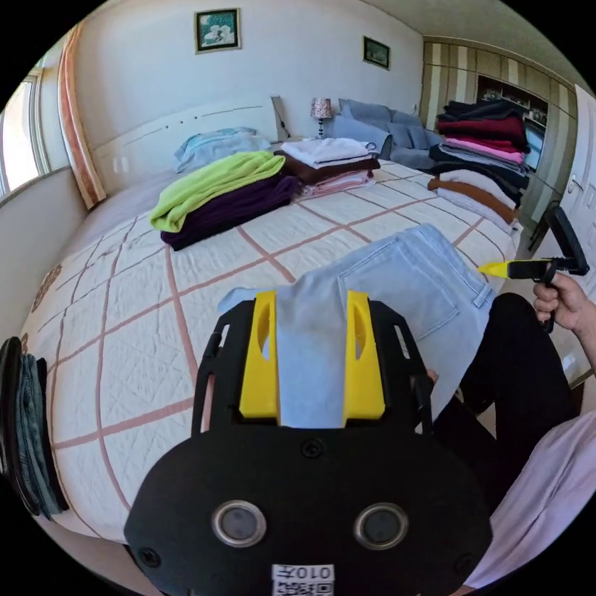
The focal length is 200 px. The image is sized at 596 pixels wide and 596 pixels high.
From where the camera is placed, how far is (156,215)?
0.518 meters

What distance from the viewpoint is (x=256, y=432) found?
51 millimetres

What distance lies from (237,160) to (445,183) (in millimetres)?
1026

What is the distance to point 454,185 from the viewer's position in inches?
29.23

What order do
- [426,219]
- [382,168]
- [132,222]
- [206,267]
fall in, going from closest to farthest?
[206,267] → [426,219] → [132,222] → [382,168]

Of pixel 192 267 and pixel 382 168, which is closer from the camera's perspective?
pixel 192 267

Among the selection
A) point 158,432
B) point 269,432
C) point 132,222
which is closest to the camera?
point 269,432

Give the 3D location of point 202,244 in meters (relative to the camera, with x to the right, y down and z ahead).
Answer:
(-0.321, -0.179, 0.614)

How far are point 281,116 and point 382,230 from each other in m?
3.063

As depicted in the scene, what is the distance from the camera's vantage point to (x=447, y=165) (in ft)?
2.319

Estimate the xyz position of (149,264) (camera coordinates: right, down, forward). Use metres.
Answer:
(-0.506, -0.111, 0.568)

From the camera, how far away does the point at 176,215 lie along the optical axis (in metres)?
0.532

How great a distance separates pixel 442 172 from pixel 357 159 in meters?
0.497

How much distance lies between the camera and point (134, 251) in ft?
2.118

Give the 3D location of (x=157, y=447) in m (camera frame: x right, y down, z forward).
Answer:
(-0.241, 0.252, 0.231)

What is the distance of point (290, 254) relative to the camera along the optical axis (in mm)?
537

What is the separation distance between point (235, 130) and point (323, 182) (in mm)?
2209

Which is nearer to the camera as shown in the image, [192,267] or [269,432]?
[269,432]

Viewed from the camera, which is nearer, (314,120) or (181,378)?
(181,378)

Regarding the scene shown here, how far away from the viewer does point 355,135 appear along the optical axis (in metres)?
2.257

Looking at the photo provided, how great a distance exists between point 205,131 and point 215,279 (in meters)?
2.793

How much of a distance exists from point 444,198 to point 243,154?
1026 mm

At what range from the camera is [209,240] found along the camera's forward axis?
625 millimetres
